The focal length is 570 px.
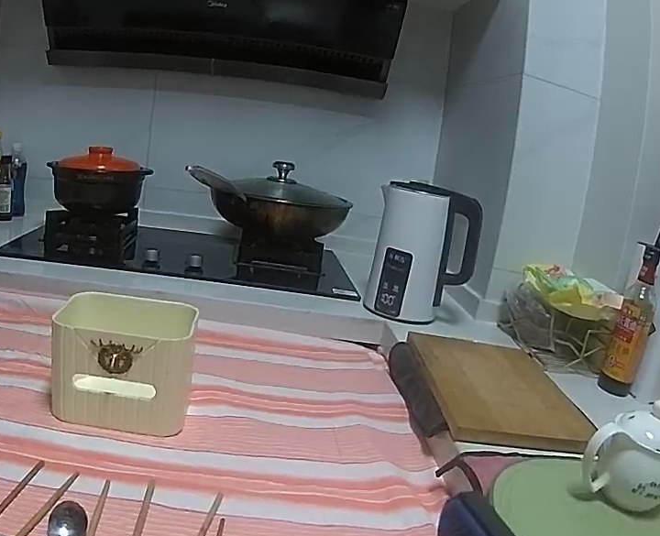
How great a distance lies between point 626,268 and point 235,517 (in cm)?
83.5

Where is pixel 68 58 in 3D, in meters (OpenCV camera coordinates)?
(-0.657, -0.575, 1.300)

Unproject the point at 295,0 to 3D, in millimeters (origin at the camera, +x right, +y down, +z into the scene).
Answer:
(-53, -634, 1230)

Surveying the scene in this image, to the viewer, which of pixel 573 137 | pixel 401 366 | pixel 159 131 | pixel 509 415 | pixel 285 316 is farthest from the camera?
pixel 159 131

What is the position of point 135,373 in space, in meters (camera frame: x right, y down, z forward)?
(-0.211, 0.115, 0.581)

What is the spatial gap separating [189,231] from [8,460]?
1.029 meters

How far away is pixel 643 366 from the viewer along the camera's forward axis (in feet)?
2.768

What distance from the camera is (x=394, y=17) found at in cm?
125.9

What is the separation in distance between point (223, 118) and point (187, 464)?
42.89 inches

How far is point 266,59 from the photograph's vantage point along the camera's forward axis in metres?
1.333

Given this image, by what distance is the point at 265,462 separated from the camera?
0.598 m

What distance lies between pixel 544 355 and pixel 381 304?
0.317 metres

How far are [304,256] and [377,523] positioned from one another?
75.3cm

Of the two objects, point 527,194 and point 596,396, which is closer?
point 596,396

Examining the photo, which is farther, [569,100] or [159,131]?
[159,131]

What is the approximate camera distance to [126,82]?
139.5 centimetres

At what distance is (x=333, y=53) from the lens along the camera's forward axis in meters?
1.324

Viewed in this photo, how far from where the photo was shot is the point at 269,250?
1220 millimetres

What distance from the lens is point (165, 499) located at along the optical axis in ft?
1.625

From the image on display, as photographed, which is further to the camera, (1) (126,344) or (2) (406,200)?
(2) (406,200)

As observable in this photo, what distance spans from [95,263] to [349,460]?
68.3cm

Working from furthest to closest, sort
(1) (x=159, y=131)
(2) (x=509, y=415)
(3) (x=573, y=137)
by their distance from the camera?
(1) (x=159, y=131) → (3) (x=573, y=137) → (2) (x=509, y=415)

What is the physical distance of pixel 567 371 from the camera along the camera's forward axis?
0.926 meters
